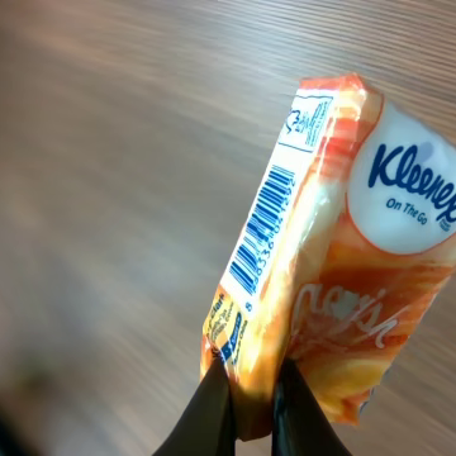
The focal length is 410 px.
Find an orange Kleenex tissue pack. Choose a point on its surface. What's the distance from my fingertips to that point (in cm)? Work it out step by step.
Where the fingertips would meet: pixel (253, 377), depth ~ 9.5 cm
Orange Kleenex tissue pack: pixel (375, 203), depth ~ 7.7 cm
Ahead = object depth - fingertip depth = 7.7 - 9.5 = -1.8 cm
Right of the fingertips ~ 2.3 cm
Down from the fingertips ~ -3.9 cm
Straight-line distance = sqrt(ahead**2 + right**2 + down**2) = sqrt((-1.8)**2 + 2.3**2 + (-3.9)**2) = 4.9 cm
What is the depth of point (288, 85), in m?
0.223
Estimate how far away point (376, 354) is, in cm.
9.7
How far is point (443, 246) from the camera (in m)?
0.083
